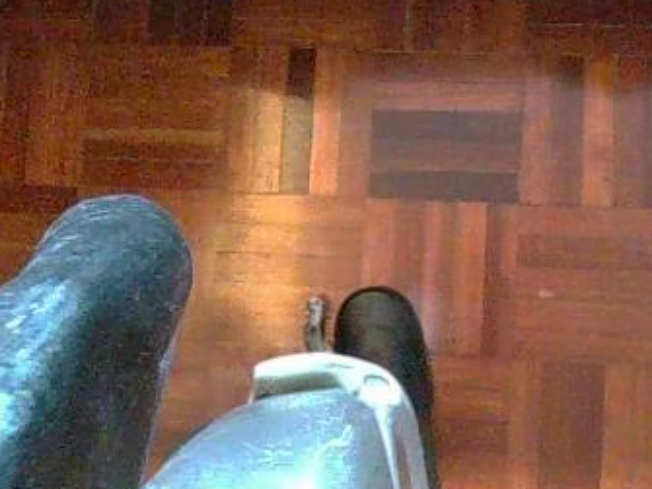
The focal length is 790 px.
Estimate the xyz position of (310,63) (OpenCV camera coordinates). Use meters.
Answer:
(-0.014, -0.159, 0.691)

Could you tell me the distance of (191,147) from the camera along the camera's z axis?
71.1 centimetres

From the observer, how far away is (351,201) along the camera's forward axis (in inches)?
26.92

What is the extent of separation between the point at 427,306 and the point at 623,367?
17.4cm

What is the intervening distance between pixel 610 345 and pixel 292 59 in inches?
14.55

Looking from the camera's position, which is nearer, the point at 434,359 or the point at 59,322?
the point at 59,322

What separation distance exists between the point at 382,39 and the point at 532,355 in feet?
0.992

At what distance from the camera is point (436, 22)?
26.45 inches

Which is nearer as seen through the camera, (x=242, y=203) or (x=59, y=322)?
(x=59, y=322)

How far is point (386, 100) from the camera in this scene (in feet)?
2.225

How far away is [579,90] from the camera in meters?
0.651

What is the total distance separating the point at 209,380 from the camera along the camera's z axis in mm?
709

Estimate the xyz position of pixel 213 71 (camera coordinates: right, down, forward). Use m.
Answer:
(-0.100, -0.154, 0.707)

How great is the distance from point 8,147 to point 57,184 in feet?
0.190

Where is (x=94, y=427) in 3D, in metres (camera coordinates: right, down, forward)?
(-0.020, 0.016, 0.071)

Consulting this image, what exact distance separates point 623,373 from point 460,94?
275 millimetres

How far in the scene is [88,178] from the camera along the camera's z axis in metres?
0.729

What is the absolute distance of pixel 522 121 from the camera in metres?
0.659

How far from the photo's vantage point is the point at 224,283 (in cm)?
70.4

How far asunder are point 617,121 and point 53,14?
1.682 ft

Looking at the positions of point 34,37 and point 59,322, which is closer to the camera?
point 59,322
